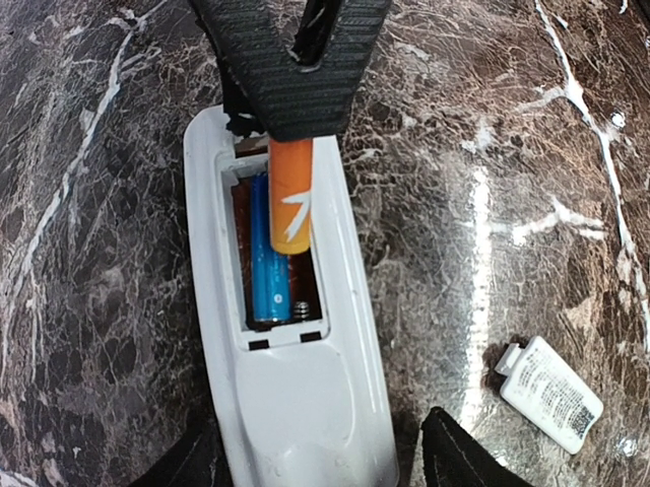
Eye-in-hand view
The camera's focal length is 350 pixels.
Required end-effector translation to the blue battery at (x=271, y=286)? A rough figure will do.
=> left by 1 cm, up by 4 cm, forward by 2 cm
Required end-effector translation to the orange battery at (x=289, y=157)? A rough figure will do.
=> left by 1 cm, up by 7 cm, forward by 1 cm
